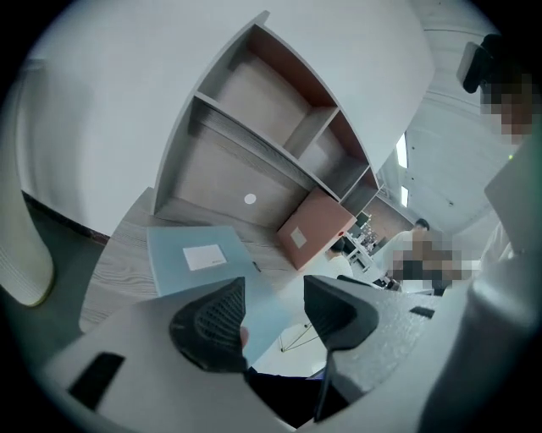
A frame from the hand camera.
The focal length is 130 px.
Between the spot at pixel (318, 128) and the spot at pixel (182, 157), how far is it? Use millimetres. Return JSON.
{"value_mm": 429}
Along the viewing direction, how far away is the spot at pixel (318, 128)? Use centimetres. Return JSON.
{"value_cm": 31.4}
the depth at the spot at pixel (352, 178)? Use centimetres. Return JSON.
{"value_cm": 51.0}
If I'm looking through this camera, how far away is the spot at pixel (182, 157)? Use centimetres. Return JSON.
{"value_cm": 34.3}
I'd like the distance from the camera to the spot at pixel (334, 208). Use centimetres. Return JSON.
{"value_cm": 47.5}
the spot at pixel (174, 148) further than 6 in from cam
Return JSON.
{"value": true}
